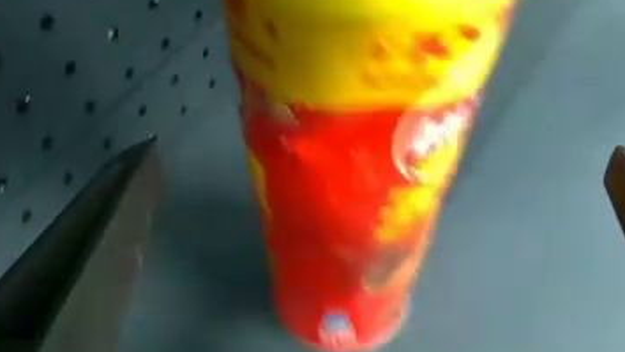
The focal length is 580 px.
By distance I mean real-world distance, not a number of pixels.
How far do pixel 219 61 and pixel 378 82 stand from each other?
230mm

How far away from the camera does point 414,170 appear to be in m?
0.148

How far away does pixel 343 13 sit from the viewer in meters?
0.102

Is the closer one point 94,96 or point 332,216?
point 332,216

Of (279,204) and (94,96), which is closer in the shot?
(279,204)

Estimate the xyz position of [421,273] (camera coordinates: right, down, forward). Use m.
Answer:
(0.053, 0.048, 0.278)

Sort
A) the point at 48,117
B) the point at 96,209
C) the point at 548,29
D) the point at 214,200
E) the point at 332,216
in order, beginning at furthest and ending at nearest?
1. the point at 548,29
2. the point at 214,200
3. the point at 48,117
4. the point at 332,216
5. the point at 96,209

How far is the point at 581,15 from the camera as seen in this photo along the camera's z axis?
0.381 m

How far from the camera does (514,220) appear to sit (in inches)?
11.50

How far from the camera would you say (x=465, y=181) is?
1.006ft

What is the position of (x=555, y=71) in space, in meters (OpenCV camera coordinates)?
(0.150, -0.064, 0.352)

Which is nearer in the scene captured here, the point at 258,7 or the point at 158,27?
the point at 258,7

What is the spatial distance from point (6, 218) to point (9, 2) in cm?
9.1

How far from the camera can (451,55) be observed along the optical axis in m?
0.114

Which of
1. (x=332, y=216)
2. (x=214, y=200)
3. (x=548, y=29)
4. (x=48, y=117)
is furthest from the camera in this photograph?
(x=548, y=29)

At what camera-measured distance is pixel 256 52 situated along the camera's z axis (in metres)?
0.123

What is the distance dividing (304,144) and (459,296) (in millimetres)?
162

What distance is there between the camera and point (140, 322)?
0.880 ft

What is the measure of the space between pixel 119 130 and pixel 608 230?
0.248m

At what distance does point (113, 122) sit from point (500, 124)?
20.7 cm

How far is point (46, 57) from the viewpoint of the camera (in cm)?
23.6

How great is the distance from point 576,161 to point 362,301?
17.1cm

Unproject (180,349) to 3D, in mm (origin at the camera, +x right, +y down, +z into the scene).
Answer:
(-58, 78, 261)
